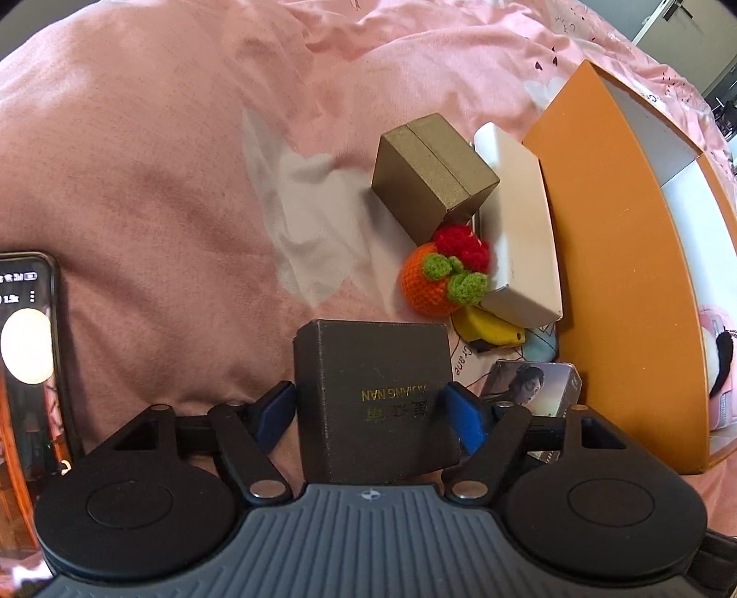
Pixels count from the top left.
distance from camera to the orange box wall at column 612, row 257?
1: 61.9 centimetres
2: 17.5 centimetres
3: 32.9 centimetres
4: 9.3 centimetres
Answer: 2: 17.5 centimetres
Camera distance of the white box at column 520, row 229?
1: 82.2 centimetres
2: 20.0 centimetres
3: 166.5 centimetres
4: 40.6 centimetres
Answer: 2: 20.0 centimetres
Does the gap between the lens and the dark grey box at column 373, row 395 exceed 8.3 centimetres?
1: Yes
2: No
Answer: 1: Yes
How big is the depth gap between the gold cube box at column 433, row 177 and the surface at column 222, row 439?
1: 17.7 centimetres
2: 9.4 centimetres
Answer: 2: 9.4 centimetres
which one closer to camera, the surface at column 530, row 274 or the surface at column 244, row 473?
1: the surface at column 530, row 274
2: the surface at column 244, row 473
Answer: 2: the surface at column 244, row 473
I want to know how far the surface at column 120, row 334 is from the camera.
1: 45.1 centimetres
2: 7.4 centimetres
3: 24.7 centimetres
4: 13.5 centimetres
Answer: 2: 7.4 centimetres
